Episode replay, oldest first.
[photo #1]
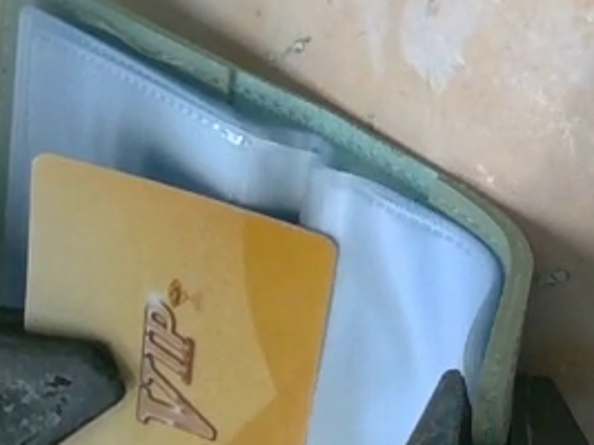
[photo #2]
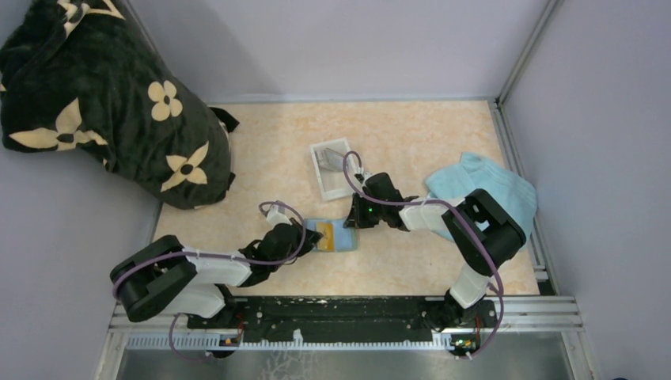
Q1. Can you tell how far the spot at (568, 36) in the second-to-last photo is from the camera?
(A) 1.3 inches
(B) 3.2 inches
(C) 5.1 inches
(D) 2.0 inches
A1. C

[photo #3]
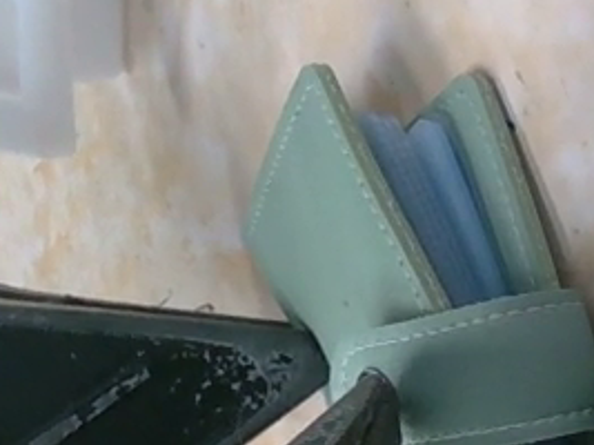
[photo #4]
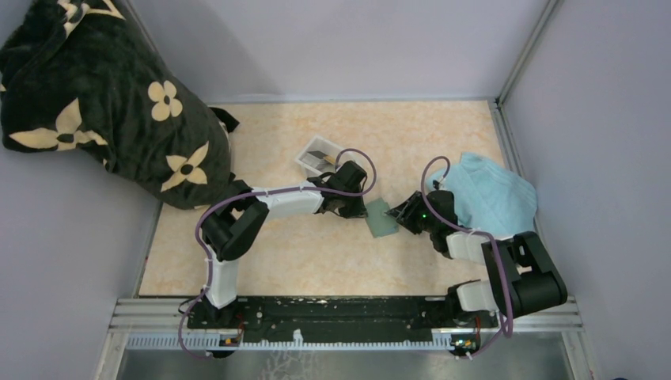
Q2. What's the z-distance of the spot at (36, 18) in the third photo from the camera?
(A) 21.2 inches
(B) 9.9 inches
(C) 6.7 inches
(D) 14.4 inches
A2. B

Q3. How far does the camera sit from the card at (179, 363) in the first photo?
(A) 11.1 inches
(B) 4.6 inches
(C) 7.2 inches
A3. C

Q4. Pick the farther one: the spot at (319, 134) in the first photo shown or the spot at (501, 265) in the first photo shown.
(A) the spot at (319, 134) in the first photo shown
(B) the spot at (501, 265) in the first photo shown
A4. A

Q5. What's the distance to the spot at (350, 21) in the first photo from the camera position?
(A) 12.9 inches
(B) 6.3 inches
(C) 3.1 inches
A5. B

